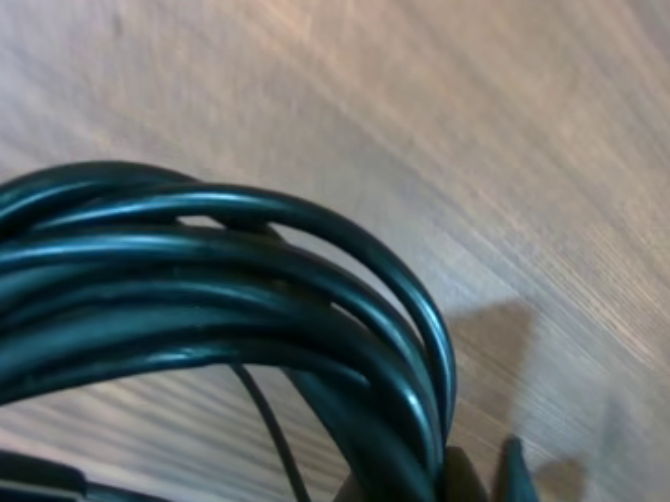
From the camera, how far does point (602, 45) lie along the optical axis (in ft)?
1.018

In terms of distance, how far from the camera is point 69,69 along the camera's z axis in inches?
8.29

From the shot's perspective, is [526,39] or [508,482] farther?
[508,482]

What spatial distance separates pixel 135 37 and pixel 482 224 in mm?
172

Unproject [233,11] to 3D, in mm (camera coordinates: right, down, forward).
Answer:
(-36, -88, 229)

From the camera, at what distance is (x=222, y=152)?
0.236m

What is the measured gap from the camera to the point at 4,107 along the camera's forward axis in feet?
0.673

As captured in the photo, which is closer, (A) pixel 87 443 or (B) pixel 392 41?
(A) pixel 87 443

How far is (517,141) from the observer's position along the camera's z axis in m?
0.296

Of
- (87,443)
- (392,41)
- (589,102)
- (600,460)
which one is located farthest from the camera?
(600,460)

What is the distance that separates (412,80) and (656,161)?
182 mm

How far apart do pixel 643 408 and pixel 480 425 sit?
0.147 m

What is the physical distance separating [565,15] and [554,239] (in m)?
0.117

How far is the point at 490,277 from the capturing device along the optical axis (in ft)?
0.995

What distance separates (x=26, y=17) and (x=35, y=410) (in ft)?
0.431

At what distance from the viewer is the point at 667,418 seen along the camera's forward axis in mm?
397

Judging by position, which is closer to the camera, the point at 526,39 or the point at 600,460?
the point at 526,39

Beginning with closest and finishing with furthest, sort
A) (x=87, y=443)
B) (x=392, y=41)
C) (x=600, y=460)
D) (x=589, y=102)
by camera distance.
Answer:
(x=87, y=443) < (x=392, y=41) < (x=589, y=102) < (x=600, y=460)

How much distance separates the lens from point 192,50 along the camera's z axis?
0.738 ft

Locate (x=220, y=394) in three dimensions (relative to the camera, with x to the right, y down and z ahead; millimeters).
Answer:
(-46, 59, 252)

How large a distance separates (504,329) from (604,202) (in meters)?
0.098

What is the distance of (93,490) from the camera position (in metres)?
0.237

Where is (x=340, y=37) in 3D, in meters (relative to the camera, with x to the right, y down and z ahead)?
(0.003, -0.087, 0.248)
